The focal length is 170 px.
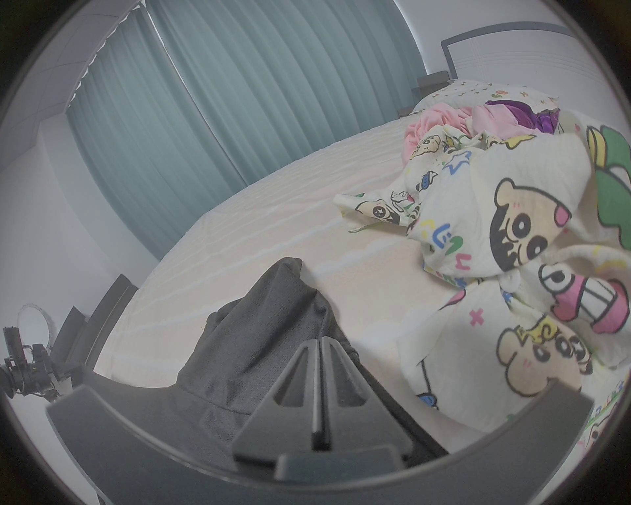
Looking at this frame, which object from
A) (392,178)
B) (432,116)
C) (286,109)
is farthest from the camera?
(286,109)

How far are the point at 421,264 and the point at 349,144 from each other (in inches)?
27.61

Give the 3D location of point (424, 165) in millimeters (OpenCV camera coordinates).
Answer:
(116, -92, 151)

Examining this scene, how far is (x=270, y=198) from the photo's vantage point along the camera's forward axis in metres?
0.46

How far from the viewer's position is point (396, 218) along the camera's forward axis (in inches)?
5.10

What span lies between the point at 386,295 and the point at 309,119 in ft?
4.39

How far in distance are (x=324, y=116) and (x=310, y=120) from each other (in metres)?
0.11

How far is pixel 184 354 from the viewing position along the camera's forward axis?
152 mm

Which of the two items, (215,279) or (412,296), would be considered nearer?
(412,296)

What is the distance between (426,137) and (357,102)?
4.083 feet

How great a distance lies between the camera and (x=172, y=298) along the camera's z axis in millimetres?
279

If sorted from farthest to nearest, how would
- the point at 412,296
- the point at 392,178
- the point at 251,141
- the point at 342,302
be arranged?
the point at 251,141, the point at 392,178, the point at 342,302, the point at 412,296

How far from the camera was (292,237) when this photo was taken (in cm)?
23.4

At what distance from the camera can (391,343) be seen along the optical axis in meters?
0.09

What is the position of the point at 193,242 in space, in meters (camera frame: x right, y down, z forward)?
(-0.456, -0.038, 0.557)

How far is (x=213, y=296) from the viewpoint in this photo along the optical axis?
215 mm

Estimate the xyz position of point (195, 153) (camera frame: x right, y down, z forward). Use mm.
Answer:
(-974, -803, 1086)

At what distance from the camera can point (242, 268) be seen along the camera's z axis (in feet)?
0.77

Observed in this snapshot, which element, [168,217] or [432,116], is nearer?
[432,116]

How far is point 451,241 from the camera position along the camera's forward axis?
6.4 centimetres

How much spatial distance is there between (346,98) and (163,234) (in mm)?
2206

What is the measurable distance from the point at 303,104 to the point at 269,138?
34.3 cm

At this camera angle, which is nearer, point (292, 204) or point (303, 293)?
point (303, 293)
